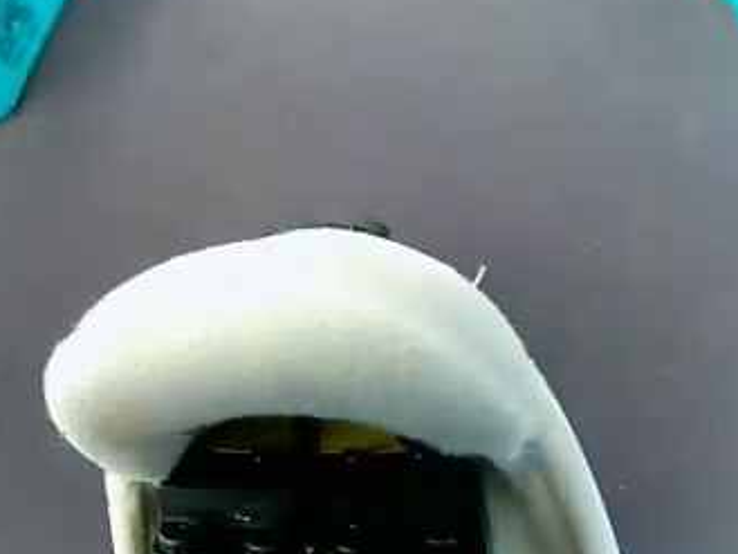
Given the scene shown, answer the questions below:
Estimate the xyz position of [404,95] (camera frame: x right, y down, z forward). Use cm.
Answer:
(1.5, -7.0, 17.3)

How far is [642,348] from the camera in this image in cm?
14.5

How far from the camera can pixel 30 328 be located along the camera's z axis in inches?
5.87

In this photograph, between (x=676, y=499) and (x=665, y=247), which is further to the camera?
(x=665, y=247)

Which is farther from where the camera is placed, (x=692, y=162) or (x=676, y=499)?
(x=692, y=162)

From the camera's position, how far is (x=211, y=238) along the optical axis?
0.520ft

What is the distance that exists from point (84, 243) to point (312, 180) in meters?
0.093

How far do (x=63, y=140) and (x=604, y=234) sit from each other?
0.746 ft

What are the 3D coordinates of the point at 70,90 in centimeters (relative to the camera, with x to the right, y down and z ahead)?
(-14.3, -8.8, 18.2)

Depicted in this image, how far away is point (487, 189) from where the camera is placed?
0.531ft

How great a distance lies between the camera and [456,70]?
0.176 m

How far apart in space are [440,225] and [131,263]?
4.38 inches

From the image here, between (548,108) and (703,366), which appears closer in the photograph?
(703,366)

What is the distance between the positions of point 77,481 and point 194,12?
21.3cm

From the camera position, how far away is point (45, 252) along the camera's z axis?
0.158 metres

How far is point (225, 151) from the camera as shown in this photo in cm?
16.8

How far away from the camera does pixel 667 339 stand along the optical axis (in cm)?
14.5
